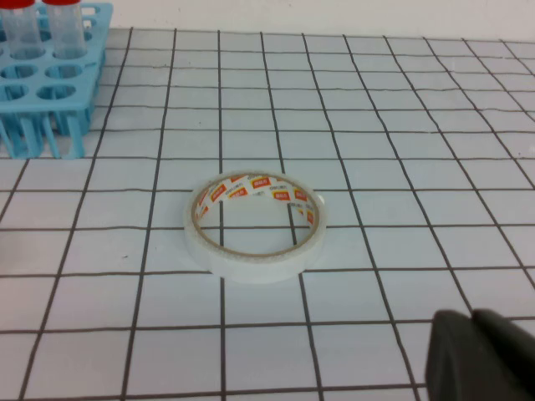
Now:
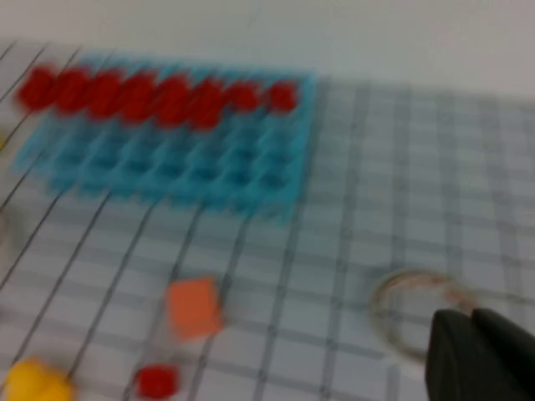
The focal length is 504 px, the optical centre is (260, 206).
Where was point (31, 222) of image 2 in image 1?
out of view
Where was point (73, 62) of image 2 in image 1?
out of view
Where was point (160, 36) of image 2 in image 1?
out of view
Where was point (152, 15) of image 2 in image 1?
out of view
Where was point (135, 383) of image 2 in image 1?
out of view
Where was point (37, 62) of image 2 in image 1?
out of view
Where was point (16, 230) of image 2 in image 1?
out of view
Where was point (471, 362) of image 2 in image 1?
on the gripper
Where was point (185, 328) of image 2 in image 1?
out of view
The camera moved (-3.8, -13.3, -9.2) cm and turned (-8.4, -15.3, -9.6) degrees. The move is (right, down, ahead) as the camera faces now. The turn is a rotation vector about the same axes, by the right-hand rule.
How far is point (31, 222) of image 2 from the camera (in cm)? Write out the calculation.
Same point in image 1: out of view, so can't triangulate
Depth by eye ≈ 48.6 cm
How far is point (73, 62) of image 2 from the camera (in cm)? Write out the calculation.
Same point in image 1: out of view, so can't triangulate
Depth by eye ≈ 65.4 cm
